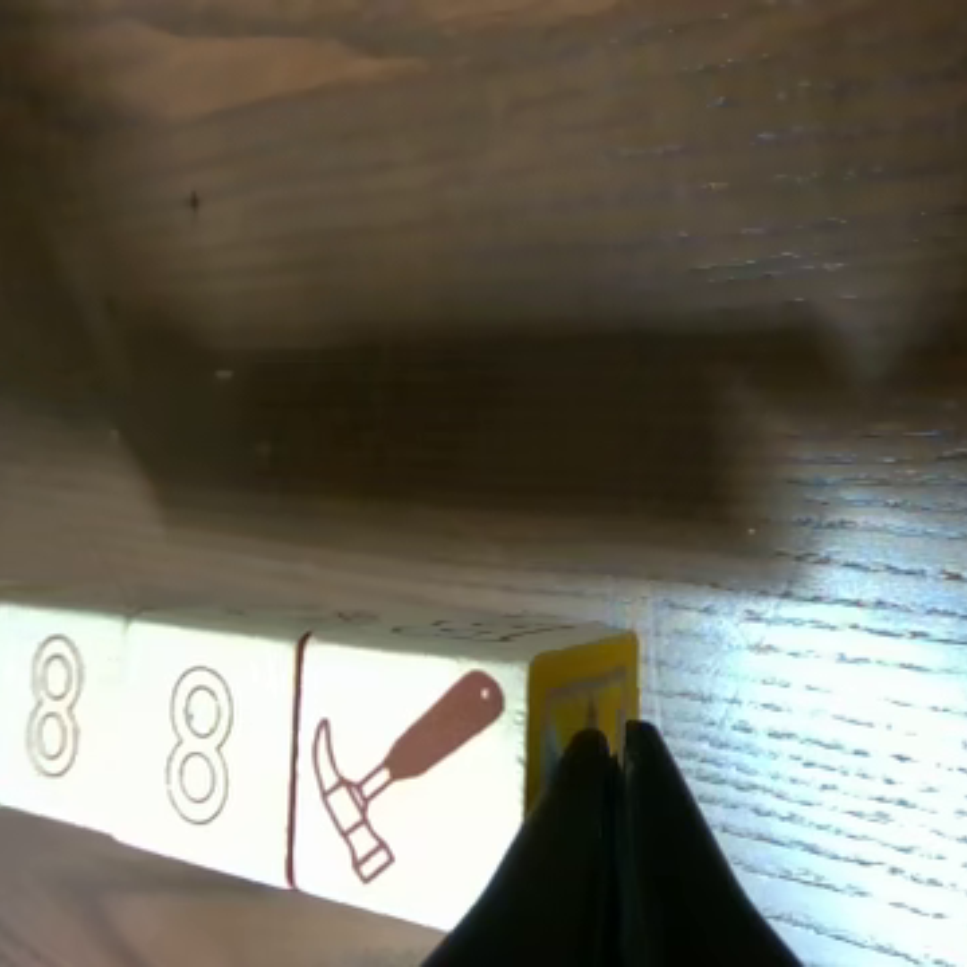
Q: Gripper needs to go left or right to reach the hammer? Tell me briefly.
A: Going by the photo, left.
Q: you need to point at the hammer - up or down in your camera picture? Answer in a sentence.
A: Shift up, then it points at the hammer.
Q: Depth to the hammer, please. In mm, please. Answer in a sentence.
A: The camera is 90 mm from the hammer.
